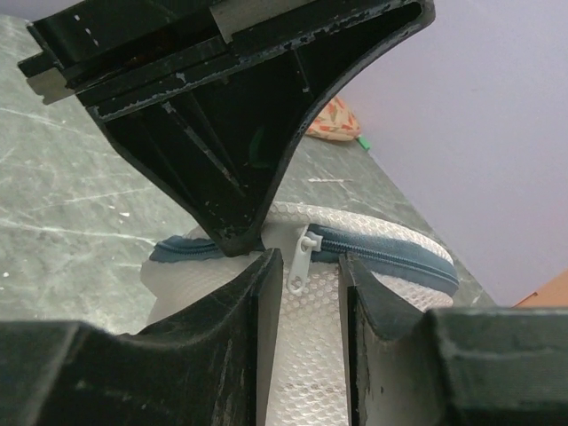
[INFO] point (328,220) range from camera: 154 mm.
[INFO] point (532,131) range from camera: 540 mm.
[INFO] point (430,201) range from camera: 662 mm.
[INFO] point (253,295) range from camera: 97 mm.
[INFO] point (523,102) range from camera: 547 mm.
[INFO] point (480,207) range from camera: 602 mm.
